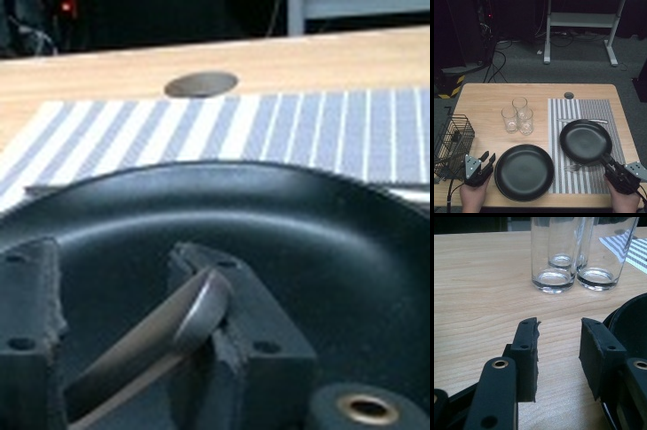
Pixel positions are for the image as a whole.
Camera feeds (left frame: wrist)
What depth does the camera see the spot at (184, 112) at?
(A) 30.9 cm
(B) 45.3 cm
B
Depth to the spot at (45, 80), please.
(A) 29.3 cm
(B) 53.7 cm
B
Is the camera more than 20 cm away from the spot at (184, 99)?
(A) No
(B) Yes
B
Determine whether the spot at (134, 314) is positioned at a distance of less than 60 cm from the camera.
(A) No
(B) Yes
B
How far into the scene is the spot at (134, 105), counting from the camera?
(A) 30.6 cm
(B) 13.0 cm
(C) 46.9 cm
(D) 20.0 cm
C
